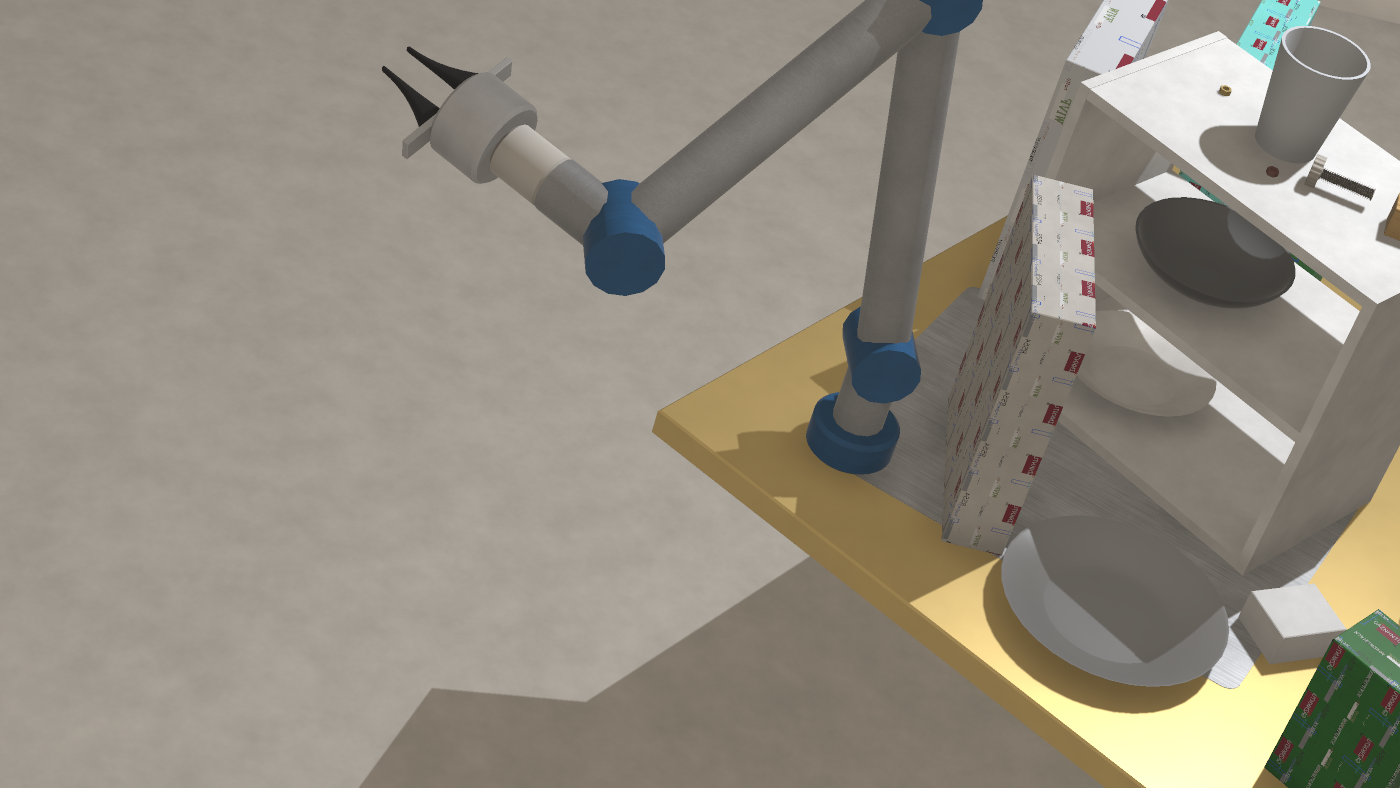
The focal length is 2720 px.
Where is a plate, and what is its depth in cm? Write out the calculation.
Location: (1115, 601)
Endpoints: (1008, 547), (1222, 654)
Span in the image = √((1222 − 1008)² + (654 − 547)²) = 239 px
Physical span ≈ 20.4 cm
Distance from the camera = focal length × physical span ÷ span in the image = 2720 × 20.4 ÷ 239 = 232.2 cm
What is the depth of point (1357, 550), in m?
2.522
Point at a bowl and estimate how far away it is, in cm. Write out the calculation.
Location: (1212, 253)
Endpoints: (1146, 206), (1271, 300)
Span in the image = √((1271 − 1146)² + (300 − 206)²) = 156 px
Physical span ≈ 14.5 cm
Distance from the camera = focal length × physical span ÷ span in the image = 2720 × 14.5 ÷ 156 = 252.8 cm
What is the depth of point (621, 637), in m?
3.375
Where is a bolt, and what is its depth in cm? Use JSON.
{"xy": [1335, 179], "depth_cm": 235.9}
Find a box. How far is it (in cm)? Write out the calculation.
Location: (1019, 364)
Endpoints: (954, 543), (1087, 188)
Span in the image = √((1087 − 954)² + (543 − 188)²) = 379 px
Physical span ≈ 33.2 cm
Distance from the camera = focal length × physical span ÷ span in the image = 2720 × 33.2 ÷ 379 = 238.3 cm
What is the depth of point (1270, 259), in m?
2.516
